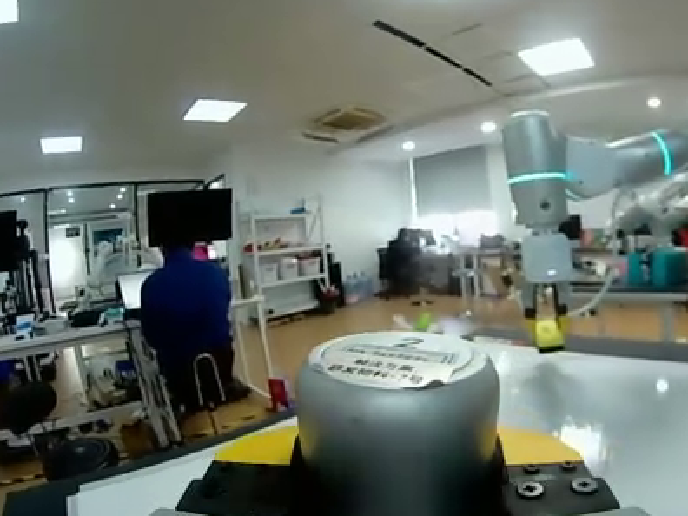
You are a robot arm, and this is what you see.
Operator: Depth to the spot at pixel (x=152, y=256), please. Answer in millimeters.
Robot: approximately 3145 mm
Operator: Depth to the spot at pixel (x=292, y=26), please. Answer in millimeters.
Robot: approximately 2315 mm
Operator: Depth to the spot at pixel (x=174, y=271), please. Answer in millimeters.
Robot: approximately 1540 mm
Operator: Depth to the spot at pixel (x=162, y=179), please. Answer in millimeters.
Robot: approximately 5484 mm
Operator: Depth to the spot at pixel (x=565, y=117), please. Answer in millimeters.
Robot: approximately 3944 mm
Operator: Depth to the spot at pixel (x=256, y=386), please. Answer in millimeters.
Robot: approximately 2757 mm
